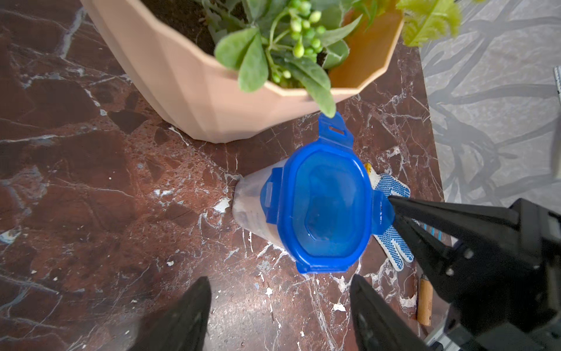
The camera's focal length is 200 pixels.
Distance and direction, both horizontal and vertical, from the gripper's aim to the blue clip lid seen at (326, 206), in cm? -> right by 3.3, up by 0.7
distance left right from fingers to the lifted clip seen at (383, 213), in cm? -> right by 8.7
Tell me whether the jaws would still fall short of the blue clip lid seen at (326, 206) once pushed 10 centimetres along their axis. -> no
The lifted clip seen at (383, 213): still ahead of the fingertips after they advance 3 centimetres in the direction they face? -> yes
